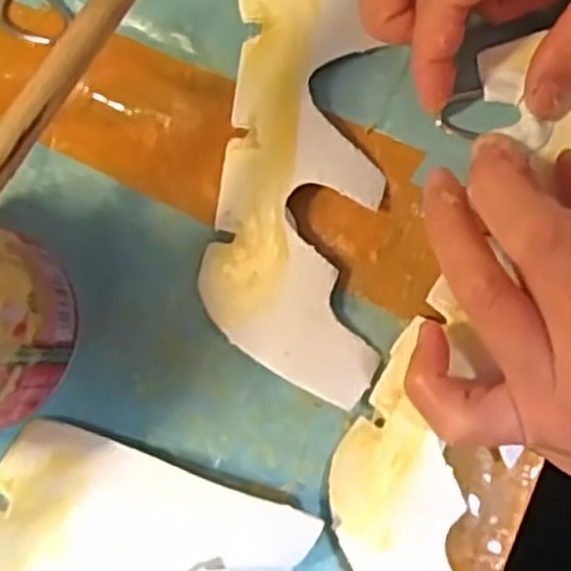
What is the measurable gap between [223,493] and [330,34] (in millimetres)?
148

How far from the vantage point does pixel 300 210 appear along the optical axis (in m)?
0.265

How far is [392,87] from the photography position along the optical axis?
0.877 feet

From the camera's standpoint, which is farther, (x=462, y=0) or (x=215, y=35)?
(x=215, y=35)

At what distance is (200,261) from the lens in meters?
0.265

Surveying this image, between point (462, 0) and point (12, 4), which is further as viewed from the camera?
point (12, 4)

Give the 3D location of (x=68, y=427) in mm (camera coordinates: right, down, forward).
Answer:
(-64, 41, 260)

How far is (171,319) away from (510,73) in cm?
13.9

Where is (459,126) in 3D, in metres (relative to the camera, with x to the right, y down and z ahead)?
(0.059, -0.054, 0.265)

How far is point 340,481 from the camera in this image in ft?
0.824

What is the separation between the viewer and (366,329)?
26.1cm

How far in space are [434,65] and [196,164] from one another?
86 mm

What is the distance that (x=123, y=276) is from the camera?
10.58 inches

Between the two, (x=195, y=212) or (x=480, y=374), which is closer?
(x=480, y=374)

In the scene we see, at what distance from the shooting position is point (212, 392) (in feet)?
0.861

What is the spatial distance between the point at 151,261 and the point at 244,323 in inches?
1.49

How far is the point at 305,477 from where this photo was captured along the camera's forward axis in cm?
26.0

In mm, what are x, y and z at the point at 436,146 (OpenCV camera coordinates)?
(51, -47, 265)

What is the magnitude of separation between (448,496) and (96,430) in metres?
0.107

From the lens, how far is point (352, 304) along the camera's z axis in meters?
0.262

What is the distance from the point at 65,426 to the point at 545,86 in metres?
0.183
